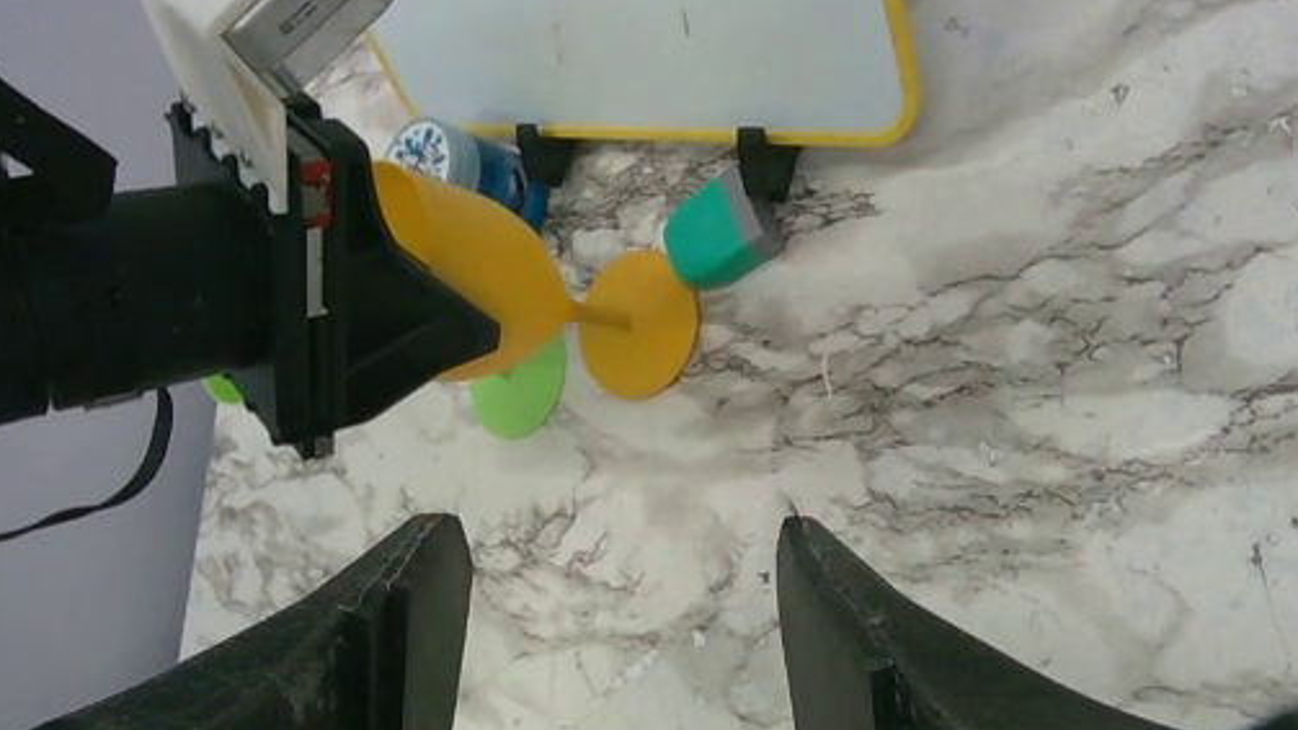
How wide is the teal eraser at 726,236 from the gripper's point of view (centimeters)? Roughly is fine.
5 cm
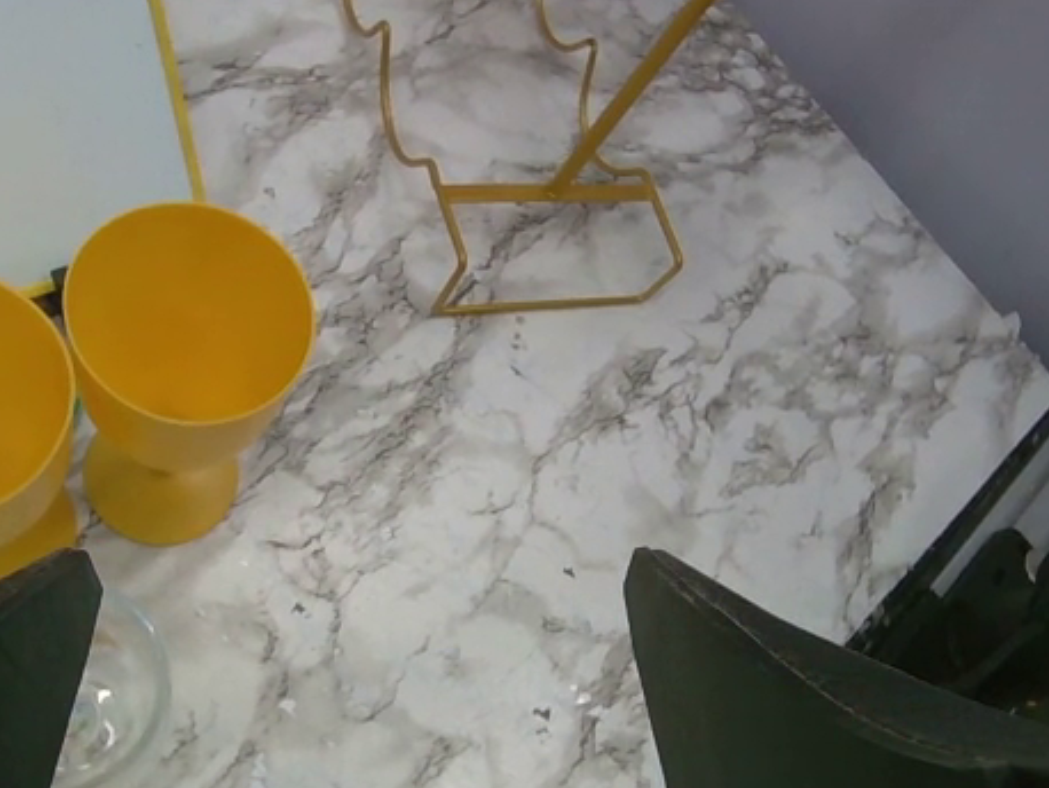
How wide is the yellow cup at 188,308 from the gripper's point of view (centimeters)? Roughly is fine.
8 cm
